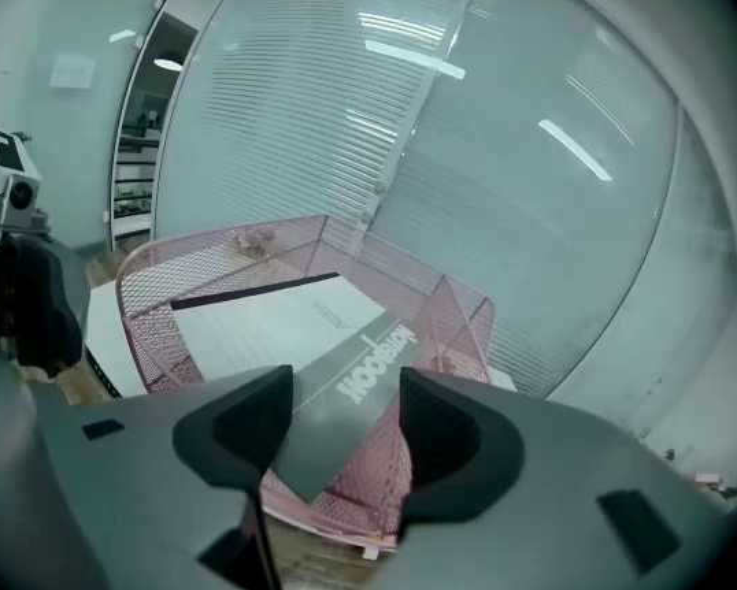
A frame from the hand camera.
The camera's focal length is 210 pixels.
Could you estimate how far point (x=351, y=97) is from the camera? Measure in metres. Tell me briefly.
Point (x=351, y=97) sits 0.468m from the camera.
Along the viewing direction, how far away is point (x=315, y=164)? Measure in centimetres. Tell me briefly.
The camera sees point (x=315, y=164) at a depth of 57.1cm.
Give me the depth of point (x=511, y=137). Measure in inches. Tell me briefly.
Point (x=511, y=137) lies at roughly 17.8in from the camera.
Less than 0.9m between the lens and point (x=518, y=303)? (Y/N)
Y
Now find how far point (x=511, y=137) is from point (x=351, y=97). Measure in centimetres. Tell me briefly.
The vector from point (x=351, y=97) to point (x=511, y=137) has a length of 50.5cm.
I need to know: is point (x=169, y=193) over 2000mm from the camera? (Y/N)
N
